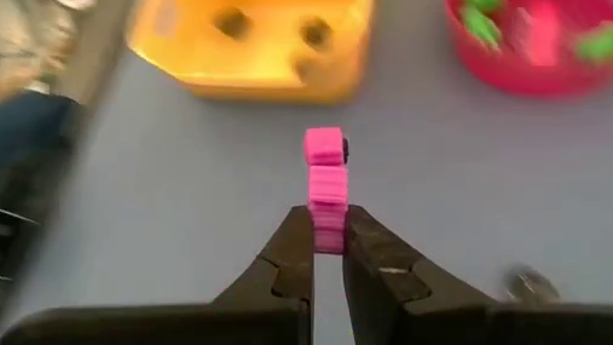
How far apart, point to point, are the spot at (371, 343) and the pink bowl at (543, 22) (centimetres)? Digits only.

25.0

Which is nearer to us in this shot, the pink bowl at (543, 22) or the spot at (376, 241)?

spot at (376, 241)

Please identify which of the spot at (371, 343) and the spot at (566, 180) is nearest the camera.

spot at (371, 343)

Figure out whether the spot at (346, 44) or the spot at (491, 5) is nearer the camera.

spot at (346, 44)

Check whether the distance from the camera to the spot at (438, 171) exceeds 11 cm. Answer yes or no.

Yes.

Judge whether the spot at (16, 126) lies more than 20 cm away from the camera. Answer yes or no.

Yes.

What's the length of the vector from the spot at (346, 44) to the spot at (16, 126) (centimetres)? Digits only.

28.2

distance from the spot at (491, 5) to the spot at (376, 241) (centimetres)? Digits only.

23.1

